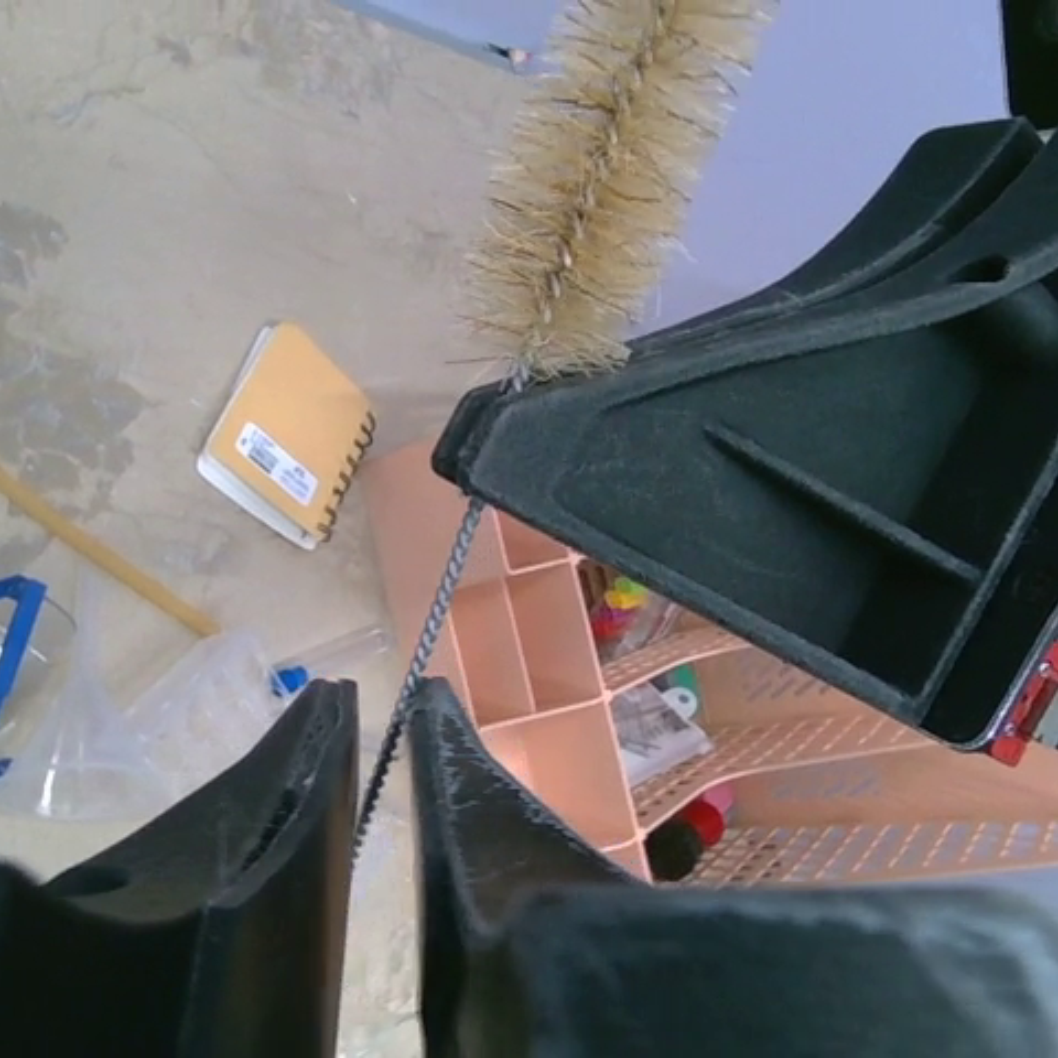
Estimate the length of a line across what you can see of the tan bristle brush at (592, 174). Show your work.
Real size: about 2.2 cm
Opposite edges: (512, 141), (683, 213)
Size in pixels = sqrt((683 - 512)^2 + (213 - 141)^2) = 186 px
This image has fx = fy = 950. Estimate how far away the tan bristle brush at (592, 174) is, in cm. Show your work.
Depth = focal length * real size / size in pixels = 950 * 2.2 / 186 = 11.2 cm
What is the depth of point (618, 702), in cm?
66.4
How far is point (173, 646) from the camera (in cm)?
43.6
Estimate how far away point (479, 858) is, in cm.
7.8
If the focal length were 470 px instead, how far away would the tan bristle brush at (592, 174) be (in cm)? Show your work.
Depth = focal length * real size / size in pixels = 470 * 2.2 / 186 = 5.6 cm
